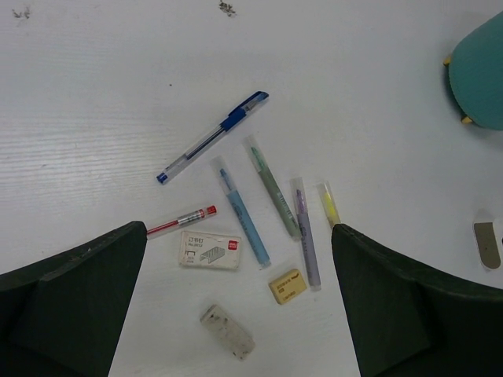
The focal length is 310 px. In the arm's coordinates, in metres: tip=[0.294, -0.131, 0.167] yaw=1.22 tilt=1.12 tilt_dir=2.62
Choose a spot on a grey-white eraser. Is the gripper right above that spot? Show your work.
Grey-white eraser: pixel (221, 325)
Where the gripper would land: (192, 242)
Offset right in the picture ≈ 0.030 m
Offset up in the picture ≈ -0.073 m
Picture right, in the arm's axes = (cos(yaw), sin(yaw)) = (cos(1.22), sin(1.22)) = (0.344, 0.939)
Picture up, in the arm's axes = (-sin(yaw), cos(yaw)) = (-0.939, 0.344)
Move = offset right · picture right + offset up · picture up = 0.030 · (0.344, 0.939) + (-0.073) · (-0.939, 0.344) = (0.079, 0.003) m
Goal = tip + move = (0.294, -0.131) + (0.079, 0.003) = (0.373, -0.128) m
Distance to move = √(0.079² + 0.003²) = 0.079 m
Lined up (within 0.02 m)? 0.079 ≥ 0.02, so no
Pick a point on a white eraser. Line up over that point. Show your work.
White eraser: pixel (208, 250)
Where the gripper would land: (192, 242)
Offset right in the picture ≈ 0.014 m
Offset up in the picture ≈ -0.007 m
Picture right, in the arm's axes = (cos(yaw), sin(yaw)) = (cos(1.22), sin(1.22)) = (0.344, 0.939)
Picture up, in the arm's axes = (-sin(yaw), cos(yaw)) = (-0.939, 0.344)
Move = offset right · picture right + offset up · picture up = 0.014 · (0.344, 0.939) + (-0.007) · (-0.939, 0.344) = (0.011, 0.011) m
Goal = tip + move = (0.294, -0.131) + (0.011, 0.011) = (0.305, -0.120) m
Distance to move = √(0.011² + 0.011²) = 0.016 m
Lined up before moving (within 0.02 m)? 0.016 < 0.02, so yes
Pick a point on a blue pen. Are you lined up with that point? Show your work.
Blue pen: pixel (236, 115)
Where the gripper would land: (192, 242)
Offset right in the picture ≈ 0.040 m
Offset up in the picture ≈ 0.131 m
Picture right, in the arm's axes = (cos(yaw), sin(yaw)) = (cos(1.22), sin(1.22)) = (0.344, 0.939)
Picture up, in the arm's axes = (-sin(yaw), cos(yaw)) = (-0.939, 0.344)
Move = offset right · picture right + offset up · picture up = 0.040 · (0.344, 0.939) + 0.131 · (-0.939, 0.344) = (-0.109, 0.083) m
Goal = tip + move = (0.294, -0.131) + (-0.109, 0.083) = (0.185, -0.048) m
Distance to move = √((-0.109)² + 0.083²) = 0.137 m
Lined up (within 0.02 m)? 0.137 ≥ 0.02, so no
